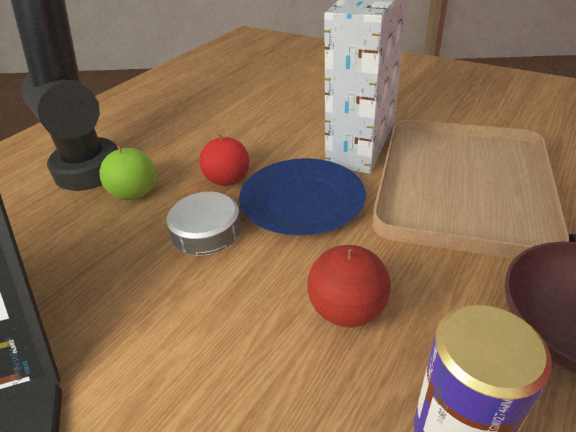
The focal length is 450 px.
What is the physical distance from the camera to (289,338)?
427 millimetres

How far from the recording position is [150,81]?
924mm

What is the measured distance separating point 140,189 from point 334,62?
0.965ft

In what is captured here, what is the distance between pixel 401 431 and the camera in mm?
354

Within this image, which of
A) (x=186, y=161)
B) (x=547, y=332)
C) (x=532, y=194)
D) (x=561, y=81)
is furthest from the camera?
(x=561, y=81)

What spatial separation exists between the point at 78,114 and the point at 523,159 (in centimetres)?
60.3

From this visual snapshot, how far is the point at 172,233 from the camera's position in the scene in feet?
1.679

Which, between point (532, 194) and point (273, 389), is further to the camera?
point (532, 194)

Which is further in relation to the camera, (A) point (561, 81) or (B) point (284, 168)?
(A) point (561, 81)

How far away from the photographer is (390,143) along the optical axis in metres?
0.647

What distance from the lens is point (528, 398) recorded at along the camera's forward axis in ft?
0.827

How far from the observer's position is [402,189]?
59.0cm

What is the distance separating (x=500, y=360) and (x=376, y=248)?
25.6cm

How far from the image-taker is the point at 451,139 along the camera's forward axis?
26.72 inches

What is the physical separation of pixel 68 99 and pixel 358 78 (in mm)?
363

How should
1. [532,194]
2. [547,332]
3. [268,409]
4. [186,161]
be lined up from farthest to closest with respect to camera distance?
[186,161] > [532,194] > [547,332] > [268,409]

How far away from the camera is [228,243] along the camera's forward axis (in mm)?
521

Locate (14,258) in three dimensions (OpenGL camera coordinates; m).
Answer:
(-0.226, -0.035, -0.370)

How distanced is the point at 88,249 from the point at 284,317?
0.862 feet

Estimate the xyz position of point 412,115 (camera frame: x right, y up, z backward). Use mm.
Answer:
(207, 168, -749)

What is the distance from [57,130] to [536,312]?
0.586 meters

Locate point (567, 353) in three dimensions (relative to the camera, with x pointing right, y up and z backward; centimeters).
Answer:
(24.5, -12.1, -39.3)

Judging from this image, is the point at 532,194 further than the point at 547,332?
Yes
